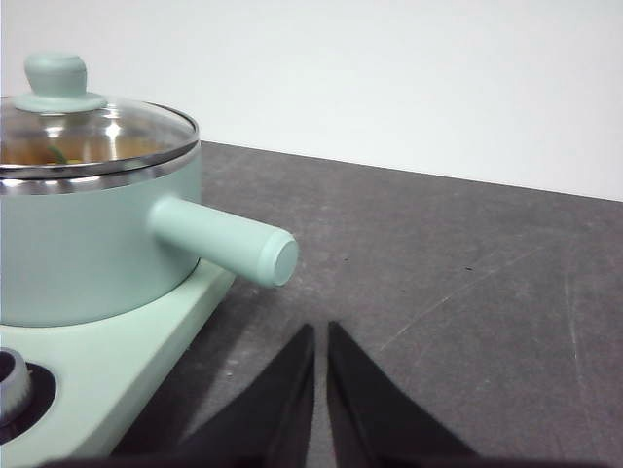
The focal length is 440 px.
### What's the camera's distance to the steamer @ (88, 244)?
232 millimeters.

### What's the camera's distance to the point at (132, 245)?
246 millimeters.

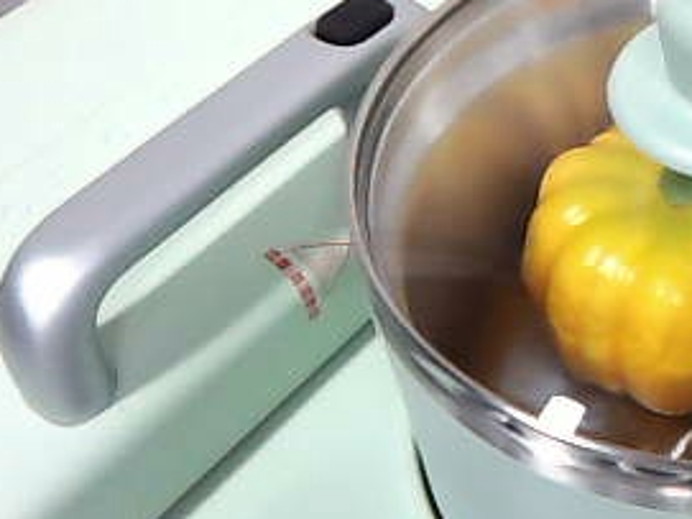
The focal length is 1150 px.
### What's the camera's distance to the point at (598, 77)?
289 millimeters.

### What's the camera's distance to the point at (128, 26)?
389 millimeters.

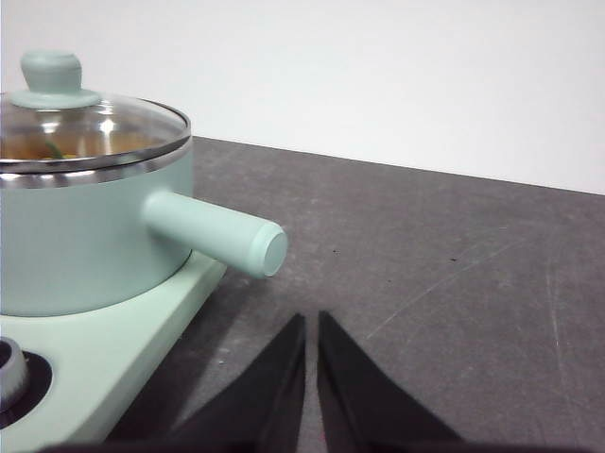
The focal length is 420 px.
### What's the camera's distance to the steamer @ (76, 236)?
230 millimeters.

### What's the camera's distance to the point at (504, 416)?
280 millimeters.

